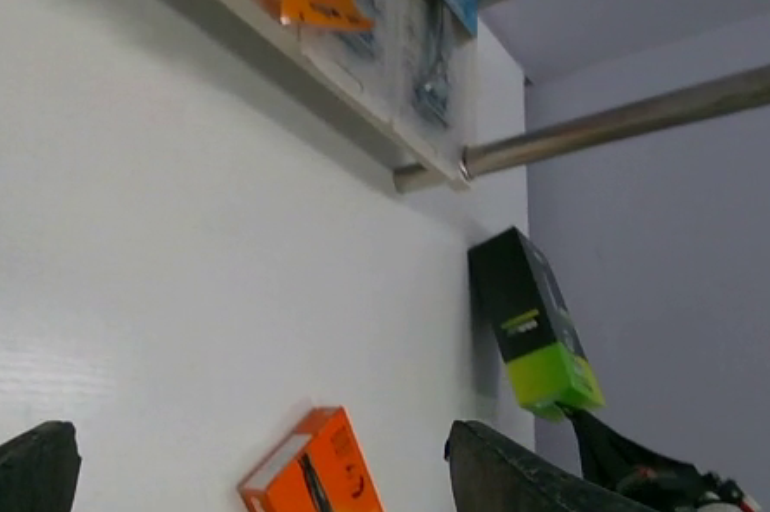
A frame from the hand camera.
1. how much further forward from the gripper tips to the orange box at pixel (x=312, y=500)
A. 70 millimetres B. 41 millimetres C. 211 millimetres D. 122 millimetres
D
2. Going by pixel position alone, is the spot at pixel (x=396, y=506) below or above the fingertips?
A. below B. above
A
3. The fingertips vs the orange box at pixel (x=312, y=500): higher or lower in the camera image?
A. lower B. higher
B
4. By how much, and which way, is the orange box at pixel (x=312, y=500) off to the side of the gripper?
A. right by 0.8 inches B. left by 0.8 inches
A
